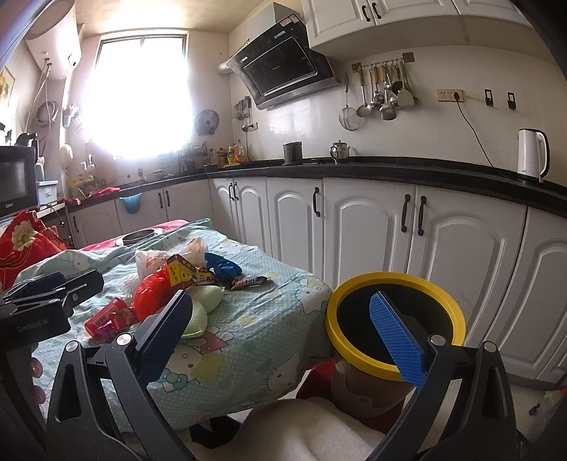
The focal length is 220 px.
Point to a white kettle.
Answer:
(532, 152)

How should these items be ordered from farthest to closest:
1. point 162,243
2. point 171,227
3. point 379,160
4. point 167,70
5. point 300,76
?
point 167,70
point 300,76
point 379,160
point 171,227
point 162,243

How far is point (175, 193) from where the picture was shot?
62.27 inches

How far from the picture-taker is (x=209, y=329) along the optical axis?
0.869ft

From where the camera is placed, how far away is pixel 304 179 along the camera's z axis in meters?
0.940

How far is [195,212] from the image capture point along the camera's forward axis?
1.725m

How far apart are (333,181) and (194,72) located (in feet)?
7.465

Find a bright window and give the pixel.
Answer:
[138, 95]

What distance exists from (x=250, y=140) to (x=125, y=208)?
1.385 m

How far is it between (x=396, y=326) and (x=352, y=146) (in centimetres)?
140.3

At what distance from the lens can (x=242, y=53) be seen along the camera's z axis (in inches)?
50.52

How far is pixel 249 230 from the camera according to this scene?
4.738 feet

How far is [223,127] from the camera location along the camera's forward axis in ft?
7.239

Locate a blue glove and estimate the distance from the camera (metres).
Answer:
(222, 266), 0.384 metres

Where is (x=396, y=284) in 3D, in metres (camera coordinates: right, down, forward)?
(0.253, 0.114, 0.425)

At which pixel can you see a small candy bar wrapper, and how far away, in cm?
(247, 281), 36.8 cm

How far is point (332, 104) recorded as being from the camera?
127.2 cm

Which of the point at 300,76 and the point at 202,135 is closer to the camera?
the point at 300,76

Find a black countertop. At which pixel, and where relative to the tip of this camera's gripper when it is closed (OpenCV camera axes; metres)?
(389, 172), offset (0.347, -0.232, 0.489)

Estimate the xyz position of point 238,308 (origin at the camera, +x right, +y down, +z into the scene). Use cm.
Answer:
(-6.6, 11.4, 31.4)

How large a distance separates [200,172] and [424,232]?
196.7cm
